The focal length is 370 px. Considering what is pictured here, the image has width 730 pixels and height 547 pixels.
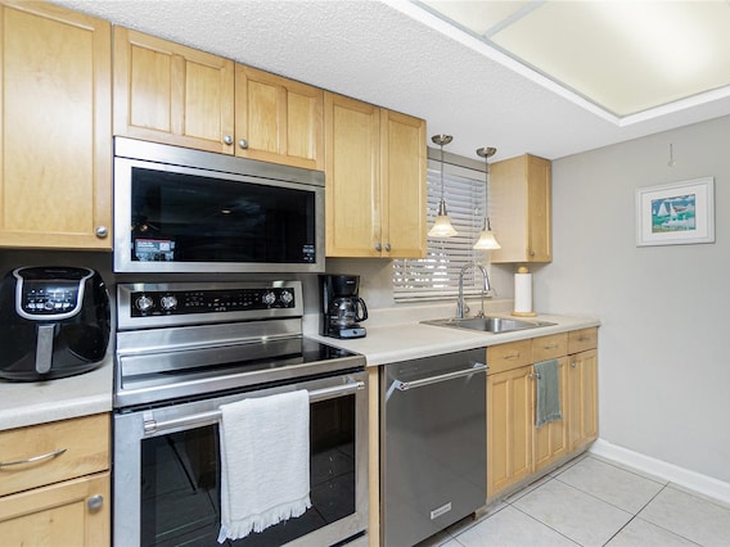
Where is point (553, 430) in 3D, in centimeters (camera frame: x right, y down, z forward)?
(117, 97, 225)

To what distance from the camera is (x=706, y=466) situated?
210 centimetres

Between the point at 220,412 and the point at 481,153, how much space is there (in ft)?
7.83

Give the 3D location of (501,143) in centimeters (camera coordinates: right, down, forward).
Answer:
(95, -90, 252)

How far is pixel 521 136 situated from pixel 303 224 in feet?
5.29

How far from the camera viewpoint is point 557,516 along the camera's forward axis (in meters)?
1.91

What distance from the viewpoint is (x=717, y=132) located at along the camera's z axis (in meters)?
2.07

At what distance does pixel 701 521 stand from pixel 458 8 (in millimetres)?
2708

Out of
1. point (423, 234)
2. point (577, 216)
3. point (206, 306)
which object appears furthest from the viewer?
point (577, 216)

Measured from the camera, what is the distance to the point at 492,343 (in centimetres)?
191

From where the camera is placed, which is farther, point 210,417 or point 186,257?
point 186,257

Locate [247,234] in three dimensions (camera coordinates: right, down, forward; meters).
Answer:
(-0.50, -0.17, 1.61)

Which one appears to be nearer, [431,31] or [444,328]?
[431,31]

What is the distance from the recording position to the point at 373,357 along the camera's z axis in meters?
1.50

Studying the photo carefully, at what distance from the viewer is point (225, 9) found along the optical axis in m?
1.29

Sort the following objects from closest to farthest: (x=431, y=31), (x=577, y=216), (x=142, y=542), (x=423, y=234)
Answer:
1. (x=142, y=542)
2. (x=431, y=31)
3. (x=423, y=234)
4. (x=577, y=216)

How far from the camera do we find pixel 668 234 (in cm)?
226

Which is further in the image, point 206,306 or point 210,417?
point 206,306

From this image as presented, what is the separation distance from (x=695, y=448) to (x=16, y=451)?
315 centimetres

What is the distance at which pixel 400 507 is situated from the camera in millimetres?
1578

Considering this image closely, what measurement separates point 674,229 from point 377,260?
6.09 feet

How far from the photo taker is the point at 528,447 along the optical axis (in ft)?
6.90

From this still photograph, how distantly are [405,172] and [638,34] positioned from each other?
1194 mm
